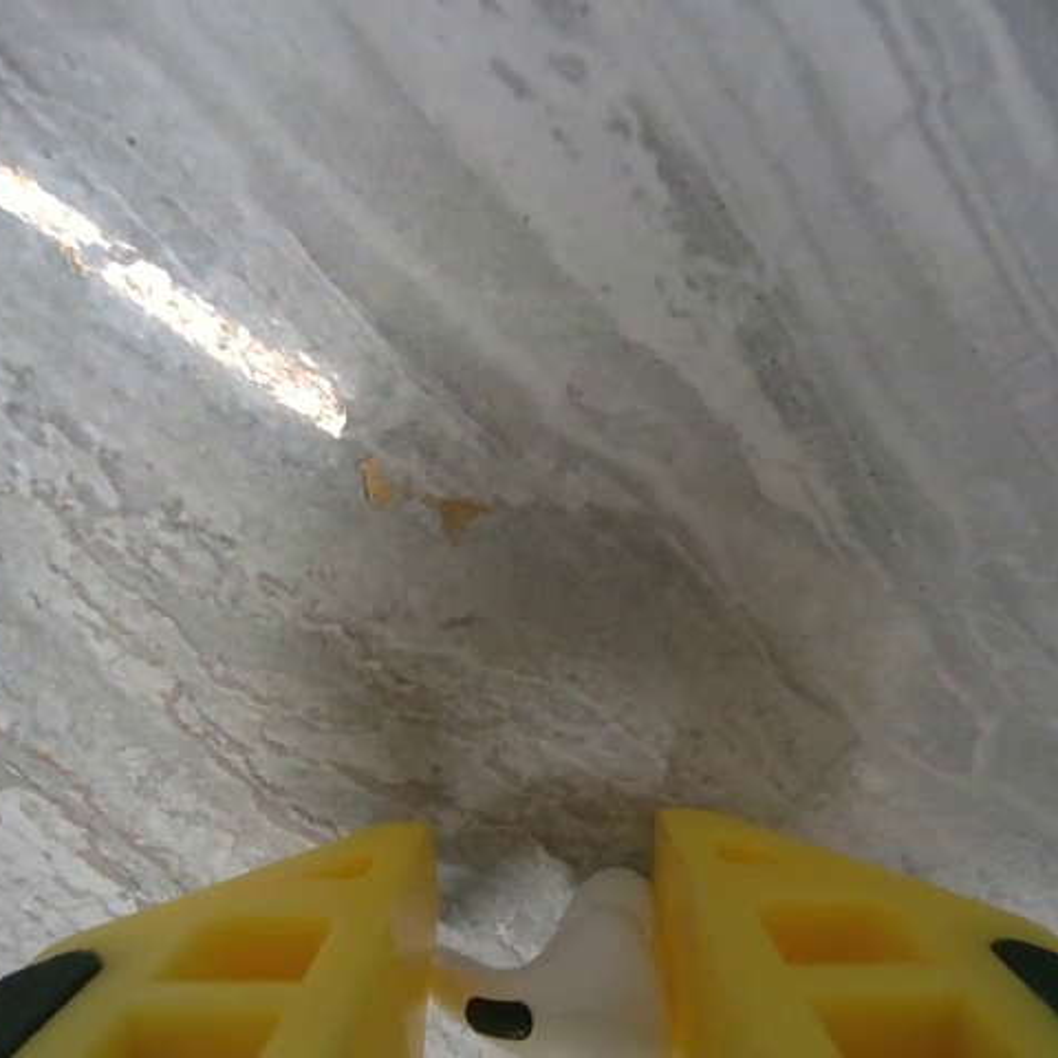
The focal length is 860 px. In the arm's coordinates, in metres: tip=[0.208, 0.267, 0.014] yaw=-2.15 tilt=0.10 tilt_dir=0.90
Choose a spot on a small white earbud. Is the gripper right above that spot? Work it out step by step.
Small white earbud: at (563, 981)
Spot straight below the gripper: (544, 855)
Offset right in the image ≈ 0.002 m
Offset up in the image ≈ -0.002 m
Image right, in the arm's axes = (cos(yaw), sin(yaw)) = (cos(-2.15), sin(-2.15)) = (-0.547, -0.837)
Image up, in the arm's axes = (-sin(yaw), cos(yaw)) = (0.837, -0.547)
Move = offset right × image right + offset up × image up = 0.002 × (-0.547, -0.837) + (-0.002) × (0.837, -0.547) = (-0.003, -0.001) m
Target = tip + move = (0.208, 0.267) + (-0.003, -0.001) = (0.205, 0.266) m
Length of the move = √((-0.003)² + (-0.001)²) = 0.003 m
Lined up (within 0.02 m)? 0.003 < 0.02, so yes
